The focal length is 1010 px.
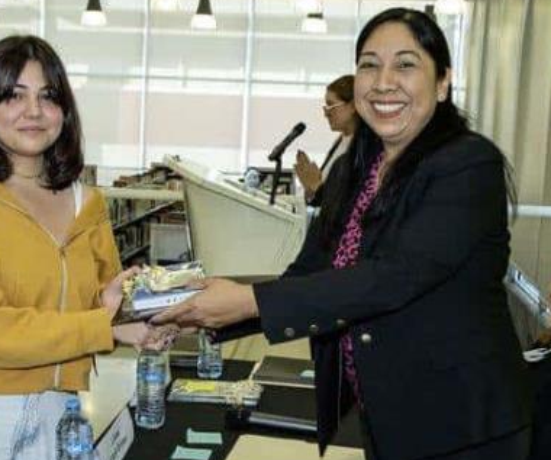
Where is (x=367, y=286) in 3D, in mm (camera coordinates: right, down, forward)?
(163, 100, 1781)

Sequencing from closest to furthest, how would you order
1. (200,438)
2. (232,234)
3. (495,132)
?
(200,438) → (232,234) → (495,132)

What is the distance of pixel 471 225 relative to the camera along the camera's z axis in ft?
5.93

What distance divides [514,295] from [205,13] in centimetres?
551

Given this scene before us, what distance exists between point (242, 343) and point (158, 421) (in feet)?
4.26

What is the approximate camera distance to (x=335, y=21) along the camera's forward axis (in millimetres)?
14169

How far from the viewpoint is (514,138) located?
9840mm

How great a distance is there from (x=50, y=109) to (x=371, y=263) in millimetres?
646

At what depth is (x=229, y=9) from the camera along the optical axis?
14315 mm

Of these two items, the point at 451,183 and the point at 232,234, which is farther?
the point at 232,234

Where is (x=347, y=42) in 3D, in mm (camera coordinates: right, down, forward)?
(1012, -2634, 14392)

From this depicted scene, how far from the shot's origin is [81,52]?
47.4 ft

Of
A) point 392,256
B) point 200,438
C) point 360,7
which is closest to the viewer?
point 392,256

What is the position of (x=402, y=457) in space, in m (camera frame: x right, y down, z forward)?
(0.23, 0.41, 1.79)

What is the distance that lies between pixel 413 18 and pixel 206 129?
12805 millimetres

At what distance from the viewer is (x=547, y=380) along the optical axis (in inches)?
92.1

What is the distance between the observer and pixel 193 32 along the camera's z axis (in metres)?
14.4

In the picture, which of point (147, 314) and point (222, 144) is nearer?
point (147, 314)

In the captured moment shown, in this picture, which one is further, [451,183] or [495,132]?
[495,132]

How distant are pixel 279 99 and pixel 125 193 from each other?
7.98 metres

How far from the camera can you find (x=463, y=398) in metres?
1.78

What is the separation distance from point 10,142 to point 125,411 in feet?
2.28

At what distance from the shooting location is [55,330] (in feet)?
5.65
